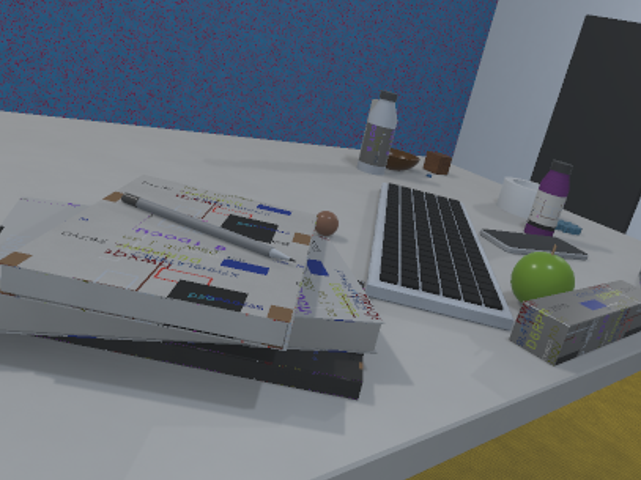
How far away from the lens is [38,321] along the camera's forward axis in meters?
0.33

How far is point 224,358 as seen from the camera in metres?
0.35

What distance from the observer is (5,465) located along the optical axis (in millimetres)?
257

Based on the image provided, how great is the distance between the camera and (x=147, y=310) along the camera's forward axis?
317 mm

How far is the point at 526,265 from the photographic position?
545mm

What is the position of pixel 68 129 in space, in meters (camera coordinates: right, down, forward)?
(-0.325, -0.142, 0.830)

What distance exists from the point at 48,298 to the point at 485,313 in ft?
1.08

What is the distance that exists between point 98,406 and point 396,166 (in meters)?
0.84

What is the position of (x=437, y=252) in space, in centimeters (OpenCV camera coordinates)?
(12.2, 1.3, 61.3)

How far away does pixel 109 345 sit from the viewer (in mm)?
351

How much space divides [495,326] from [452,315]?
0.04 m

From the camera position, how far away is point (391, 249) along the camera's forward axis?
589 millimetres

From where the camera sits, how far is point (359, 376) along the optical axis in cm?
35.1

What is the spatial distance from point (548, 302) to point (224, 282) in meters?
0.28

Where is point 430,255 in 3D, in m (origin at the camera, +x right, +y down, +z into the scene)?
(0.113, 0.016, 0.598)

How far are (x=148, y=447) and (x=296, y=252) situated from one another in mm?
172

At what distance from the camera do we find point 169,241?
1.261ft
